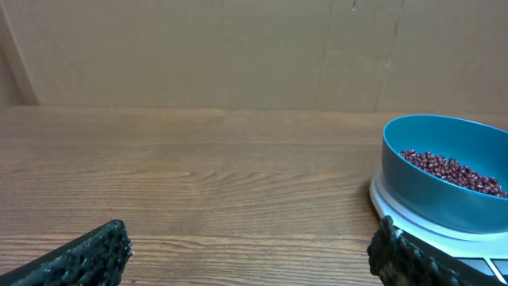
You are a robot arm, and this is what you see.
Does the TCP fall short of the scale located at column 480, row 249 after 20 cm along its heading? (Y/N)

N

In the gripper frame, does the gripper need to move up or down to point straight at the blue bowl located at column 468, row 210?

down

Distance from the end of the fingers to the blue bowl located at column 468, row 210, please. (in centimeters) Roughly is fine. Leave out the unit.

24

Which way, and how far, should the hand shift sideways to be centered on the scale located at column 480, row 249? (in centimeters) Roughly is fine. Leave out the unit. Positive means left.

-23

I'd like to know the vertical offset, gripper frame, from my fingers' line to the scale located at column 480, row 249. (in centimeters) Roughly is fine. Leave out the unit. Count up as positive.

-14

